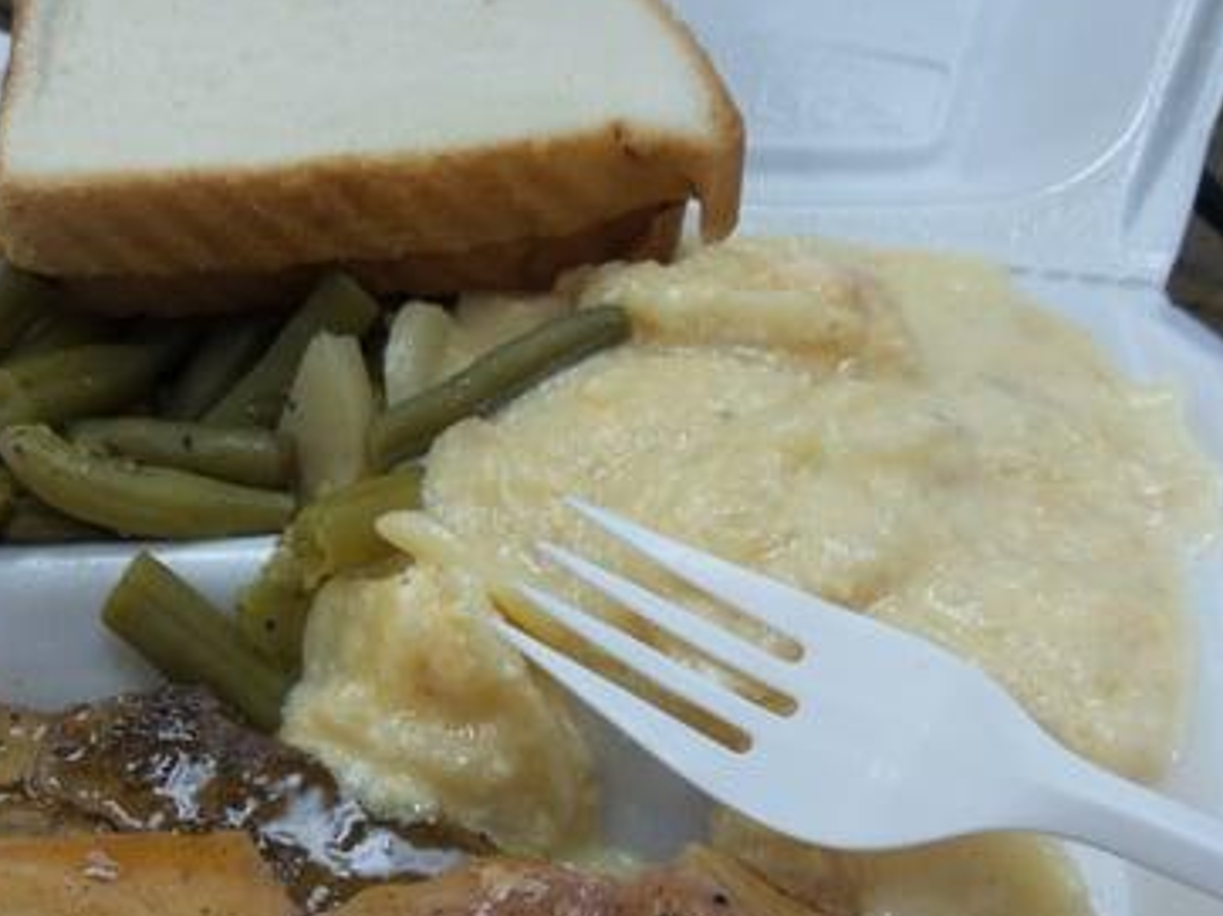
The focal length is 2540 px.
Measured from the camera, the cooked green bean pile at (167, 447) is 30.5 cm away.
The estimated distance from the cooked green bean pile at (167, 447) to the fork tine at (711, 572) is 7.5 cm.
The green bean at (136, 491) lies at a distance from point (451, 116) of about 6.4 cm.
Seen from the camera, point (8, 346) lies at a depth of 31.5 cm.
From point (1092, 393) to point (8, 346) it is 13.1 cm.
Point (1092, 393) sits 30.1 cm from the camera.
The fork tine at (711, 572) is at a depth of 26.2 cm.
